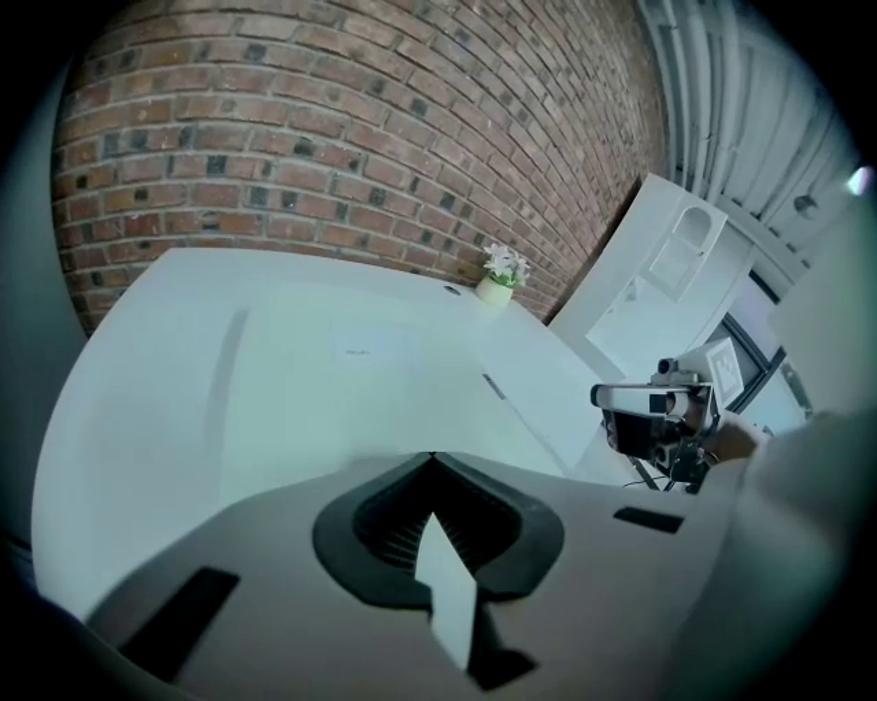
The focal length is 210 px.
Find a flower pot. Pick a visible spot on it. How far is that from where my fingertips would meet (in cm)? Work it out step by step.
Where the fingertips would meet: at (451, 443), depth: about 11.0 cm
Flower pot: at (491, 293), depth: about 67.8 cm
Forward = object depth - fingertip depth = 67.8 - 11.0 = 56.8 cm
Right of the fingertips: about 17.7 cm
Down from the fingertips: about -24.3 cm
Straight-line distance = sqrt(forward^2 + right^2 + down^2) = sqrt(56.8^2 + 17.7^2 + (-24.3)^2) = 64.3 cm
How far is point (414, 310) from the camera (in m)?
0.429
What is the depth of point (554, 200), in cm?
66.6
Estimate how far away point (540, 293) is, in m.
1.109
